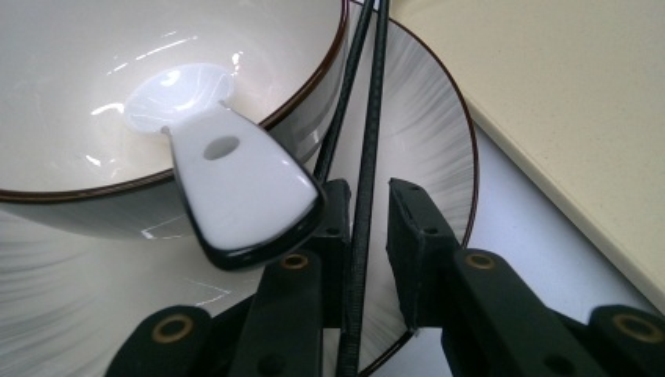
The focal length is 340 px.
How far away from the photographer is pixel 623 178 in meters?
0.138

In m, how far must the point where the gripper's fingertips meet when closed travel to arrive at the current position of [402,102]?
0.059

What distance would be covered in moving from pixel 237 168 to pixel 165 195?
0.028 meters

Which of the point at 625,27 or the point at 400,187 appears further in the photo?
the point at 625,27

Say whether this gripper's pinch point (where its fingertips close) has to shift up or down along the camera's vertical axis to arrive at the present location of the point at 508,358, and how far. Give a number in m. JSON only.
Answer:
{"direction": "down", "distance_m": 0.017}

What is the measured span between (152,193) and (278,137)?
0.028m

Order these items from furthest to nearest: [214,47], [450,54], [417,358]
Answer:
[450,54] > [214,47] > [417,358]

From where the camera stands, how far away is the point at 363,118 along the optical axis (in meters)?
0.152

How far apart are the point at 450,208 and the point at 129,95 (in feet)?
0.404

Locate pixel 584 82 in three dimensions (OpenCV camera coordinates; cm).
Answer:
(12.3, -5.1, 16.3)

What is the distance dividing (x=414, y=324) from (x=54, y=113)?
12.5cm

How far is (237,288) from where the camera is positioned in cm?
12.1

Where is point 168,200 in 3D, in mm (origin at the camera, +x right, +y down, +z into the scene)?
(-34, 3, 72)

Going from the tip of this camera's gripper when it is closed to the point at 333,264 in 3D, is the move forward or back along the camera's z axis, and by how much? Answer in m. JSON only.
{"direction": "back", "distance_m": 0.039}

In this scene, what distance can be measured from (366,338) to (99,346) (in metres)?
0.086

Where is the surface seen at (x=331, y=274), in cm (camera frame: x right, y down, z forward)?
(0.0, 1.9, 7.4)

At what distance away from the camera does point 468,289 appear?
6.0 centimetres

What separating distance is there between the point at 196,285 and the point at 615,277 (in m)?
0.152

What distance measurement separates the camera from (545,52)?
174 mm

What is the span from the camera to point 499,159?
14.8 cm

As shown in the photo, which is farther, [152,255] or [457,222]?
[152,255]

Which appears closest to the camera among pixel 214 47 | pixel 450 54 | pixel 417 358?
pixel 417 358

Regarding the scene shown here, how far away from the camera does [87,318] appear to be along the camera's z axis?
0.371ft

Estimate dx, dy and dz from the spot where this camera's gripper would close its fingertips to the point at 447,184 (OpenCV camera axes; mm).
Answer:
(30, -8, 5)

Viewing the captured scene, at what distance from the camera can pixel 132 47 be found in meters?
0.126

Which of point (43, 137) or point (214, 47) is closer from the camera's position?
point (43, 137)

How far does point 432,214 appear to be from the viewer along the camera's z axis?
0.254ft
